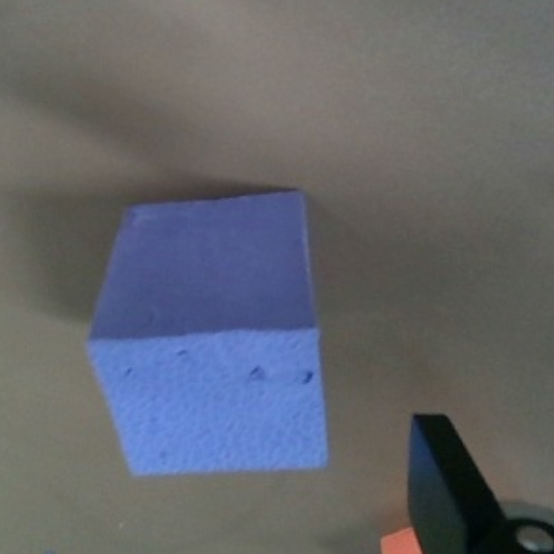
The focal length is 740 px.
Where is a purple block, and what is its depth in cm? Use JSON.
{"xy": [202, 343], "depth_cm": 19.4}
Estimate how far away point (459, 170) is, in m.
0.234
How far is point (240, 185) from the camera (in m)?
0.241
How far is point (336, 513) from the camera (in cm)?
34.3
